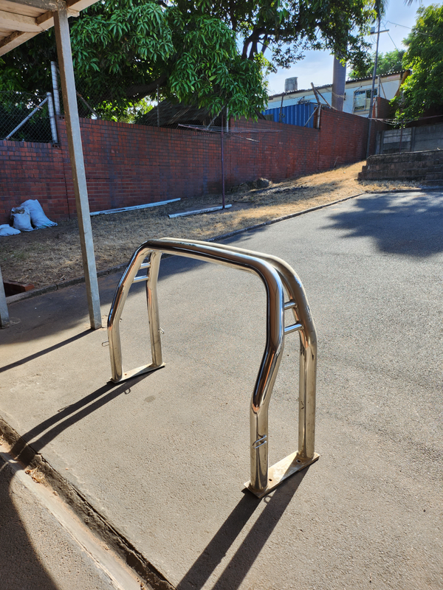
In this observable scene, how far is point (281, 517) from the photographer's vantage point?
5.26ft

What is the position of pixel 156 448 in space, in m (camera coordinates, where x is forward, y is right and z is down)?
(2.04, -0.34, 0.82)

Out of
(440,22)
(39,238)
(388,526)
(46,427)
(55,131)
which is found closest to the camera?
(388,526)

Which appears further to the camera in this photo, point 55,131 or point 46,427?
point 55,131

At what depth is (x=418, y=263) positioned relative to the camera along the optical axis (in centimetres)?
476

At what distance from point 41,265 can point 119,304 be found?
3.61 m

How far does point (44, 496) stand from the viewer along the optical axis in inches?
70.3

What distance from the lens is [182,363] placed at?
2.94 m

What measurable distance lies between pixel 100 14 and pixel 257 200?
231 inches

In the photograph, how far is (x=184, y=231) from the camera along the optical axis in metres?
7.40

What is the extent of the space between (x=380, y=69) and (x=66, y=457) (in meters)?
53.2

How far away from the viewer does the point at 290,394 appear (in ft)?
8.15

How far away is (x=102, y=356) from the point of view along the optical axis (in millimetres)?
3092

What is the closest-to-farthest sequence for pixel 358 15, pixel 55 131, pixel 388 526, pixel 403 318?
pixel 388 526 → pixel 403 318 → pixel 55 131 → pixel 358 15

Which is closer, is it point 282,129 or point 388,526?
point 388,526

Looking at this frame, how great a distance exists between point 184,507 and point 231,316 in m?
2.23

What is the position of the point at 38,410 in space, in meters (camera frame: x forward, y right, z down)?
(2.41, -1.16, 0.73)

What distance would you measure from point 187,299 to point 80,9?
2.78 meters

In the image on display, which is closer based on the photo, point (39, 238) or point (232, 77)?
point (39, 238)

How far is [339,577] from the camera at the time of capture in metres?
1.35

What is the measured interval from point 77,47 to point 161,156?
11.4ft

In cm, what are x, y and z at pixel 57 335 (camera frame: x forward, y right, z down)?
(351, -150, 38)

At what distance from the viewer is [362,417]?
2.20 meters
